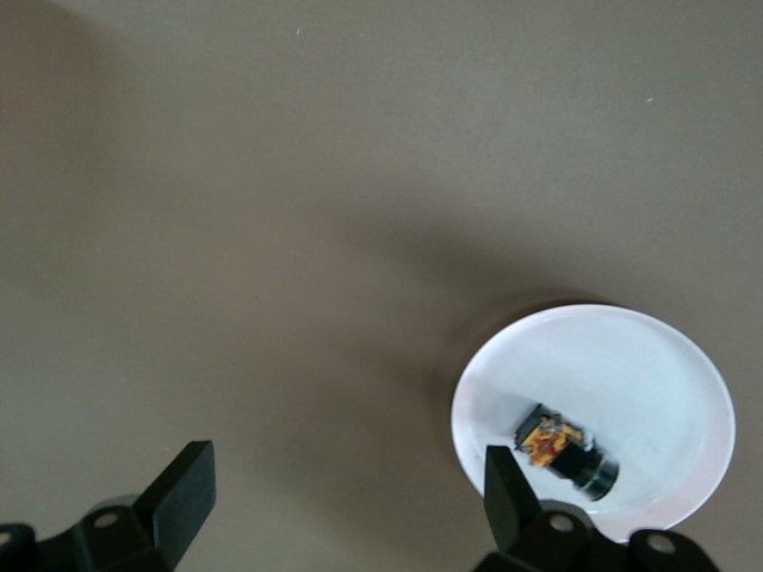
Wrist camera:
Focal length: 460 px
The plate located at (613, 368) sits 0.23 meters from the gripper's fingertips.
